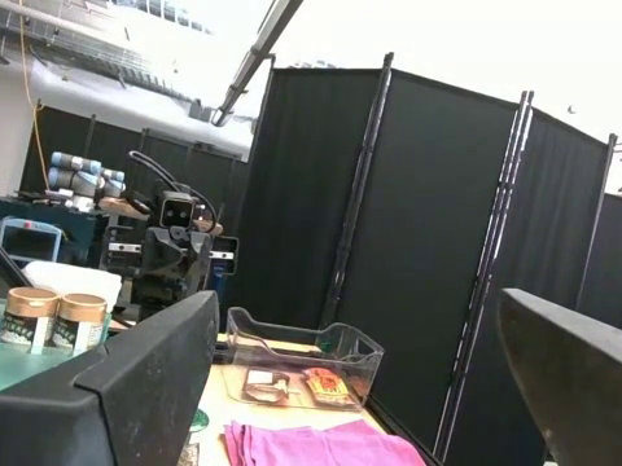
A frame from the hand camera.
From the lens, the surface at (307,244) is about 1.6 m away.
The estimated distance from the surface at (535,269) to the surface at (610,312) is 1.2 m.
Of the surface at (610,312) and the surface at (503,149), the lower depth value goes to the surface at (503,149).
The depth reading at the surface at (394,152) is 1.5 m.
